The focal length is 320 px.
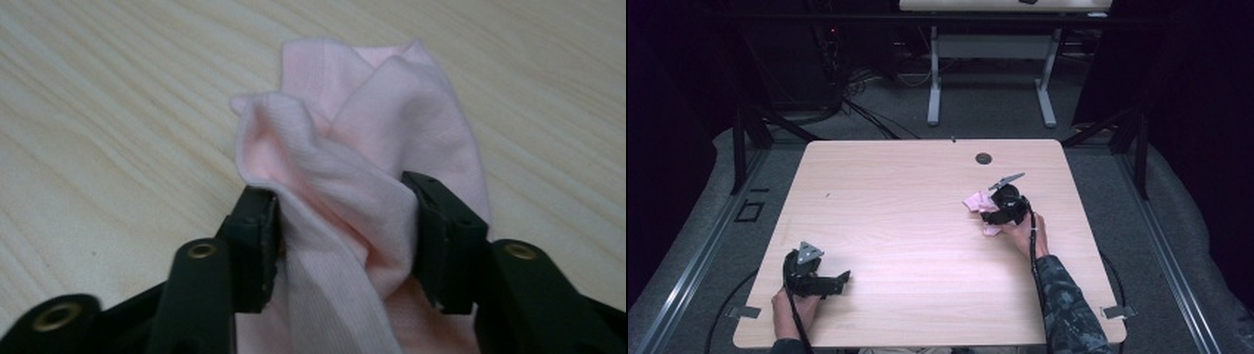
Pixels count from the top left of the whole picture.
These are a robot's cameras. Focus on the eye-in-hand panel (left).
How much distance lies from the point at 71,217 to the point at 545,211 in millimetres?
181

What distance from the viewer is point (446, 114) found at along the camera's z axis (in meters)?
0.103

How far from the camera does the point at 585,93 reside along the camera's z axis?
138mm

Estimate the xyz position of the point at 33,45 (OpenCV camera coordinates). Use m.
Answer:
(-0.132, -0.062, 0.150)

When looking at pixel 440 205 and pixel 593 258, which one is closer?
pixel 440 205

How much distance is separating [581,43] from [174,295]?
0.193m

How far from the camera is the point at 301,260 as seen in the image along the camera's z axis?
0.083 metres

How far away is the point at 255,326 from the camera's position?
0.299 ft

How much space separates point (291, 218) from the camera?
0.086 metres

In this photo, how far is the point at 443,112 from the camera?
0.103 meters

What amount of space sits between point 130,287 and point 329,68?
109 millimetres

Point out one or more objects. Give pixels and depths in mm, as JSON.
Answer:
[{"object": "crumpled soft pink cloth", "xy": [370, 148], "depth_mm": 99}]

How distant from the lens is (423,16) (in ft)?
0.503

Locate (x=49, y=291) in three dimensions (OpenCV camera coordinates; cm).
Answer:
(-9.3, 4.1, 11.3)

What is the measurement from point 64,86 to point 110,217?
69 millimetres

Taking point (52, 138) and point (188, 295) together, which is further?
point (52, 138)

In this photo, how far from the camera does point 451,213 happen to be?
74mm

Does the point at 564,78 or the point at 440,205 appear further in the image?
the point at 564,78
